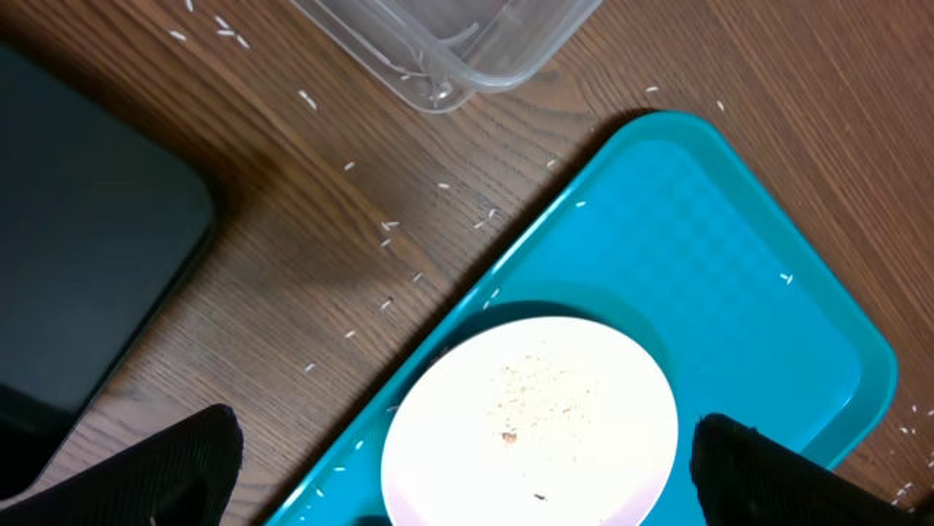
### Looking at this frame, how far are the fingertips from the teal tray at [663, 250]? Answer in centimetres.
Distance is 23.6cm.

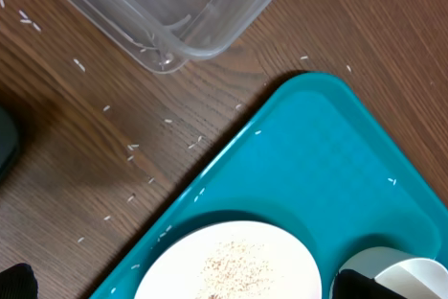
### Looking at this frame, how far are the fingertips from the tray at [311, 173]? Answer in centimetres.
Distance is 23.7cm.

